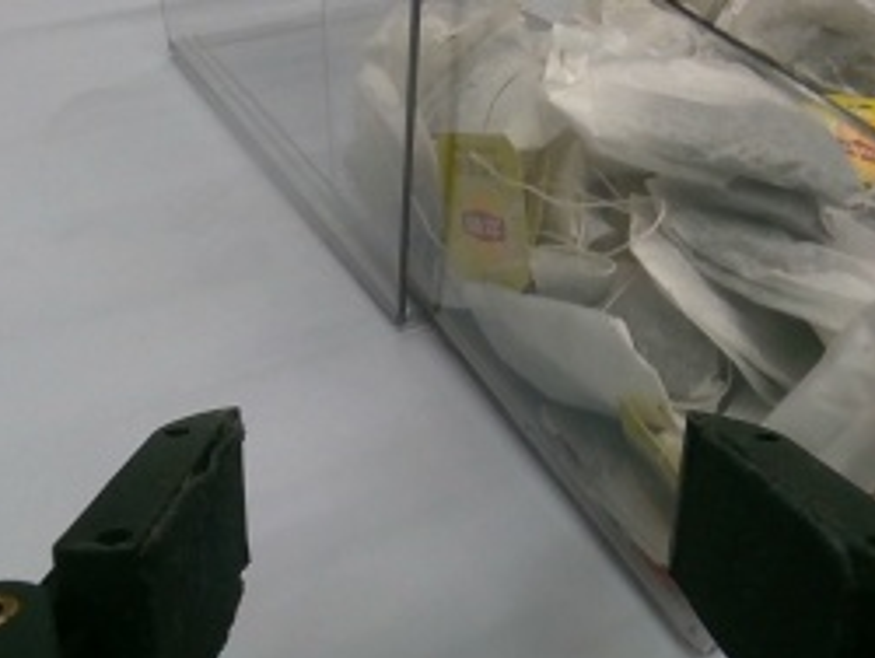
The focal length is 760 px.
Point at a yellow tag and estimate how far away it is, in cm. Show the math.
Location: (484, 166)
Edges: (479, 136), (490, 282)
Size in the image = √((490 − 479)² + (282 − 136)²) = 146 px
Real size ≈ 3.0 cm
Distance = focal length × real size / size in the image = 760 × 3.0 / 146 = 15.6 cm
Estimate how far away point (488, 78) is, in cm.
17.1
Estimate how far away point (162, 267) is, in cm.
22.0
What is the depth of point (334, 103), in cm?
28.2
